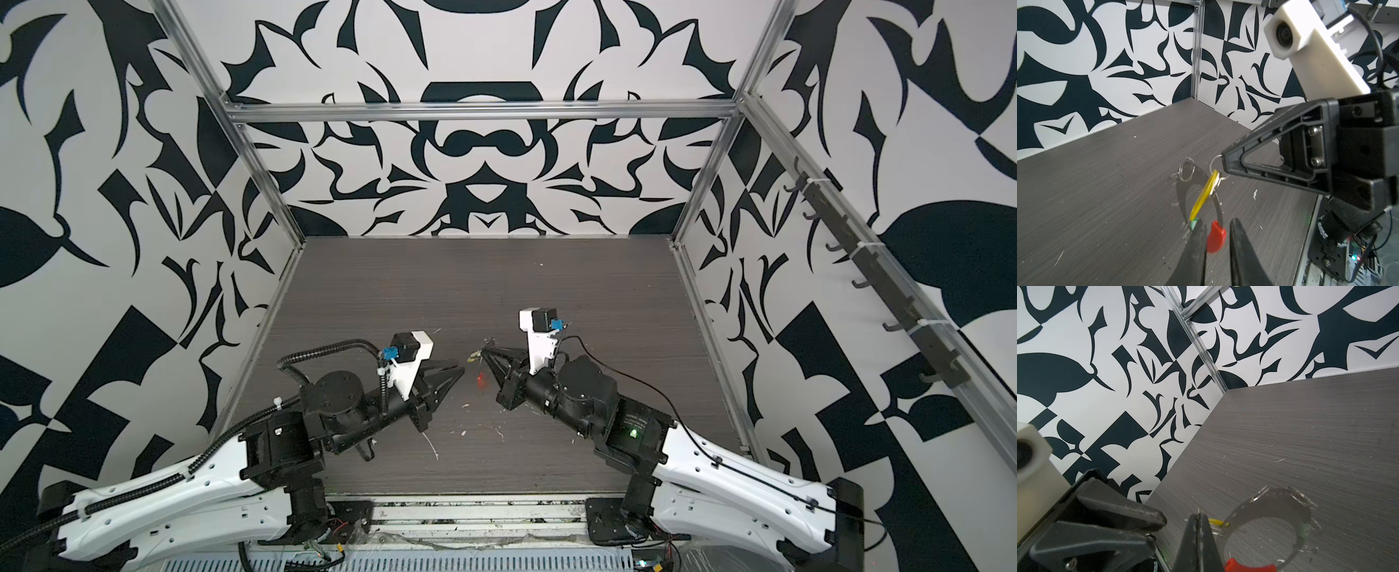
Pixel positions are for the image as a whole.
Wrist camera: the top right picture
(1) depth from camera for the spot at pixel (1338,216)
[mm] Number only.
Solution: 351
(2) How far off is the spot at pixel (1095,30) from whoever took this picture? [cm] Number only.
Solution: 50.8
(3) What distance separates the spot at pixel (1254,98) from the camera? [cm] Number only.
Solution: 72.7
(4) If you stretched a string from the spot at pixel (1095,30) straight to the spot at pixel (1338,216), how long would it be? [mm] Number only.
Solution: 816
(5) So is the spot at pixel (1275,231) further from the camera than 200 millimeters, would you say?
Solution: yes
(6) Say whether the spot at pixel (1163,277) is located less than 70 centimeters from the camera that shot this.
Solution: yes
